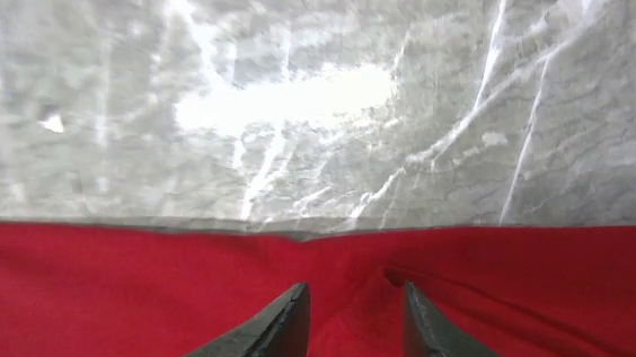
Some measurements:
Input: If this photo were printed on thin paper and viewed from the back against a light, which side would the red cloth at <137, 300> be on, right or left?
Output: right
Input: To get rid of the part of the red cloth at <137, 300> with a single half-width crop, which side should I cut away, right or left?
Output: left
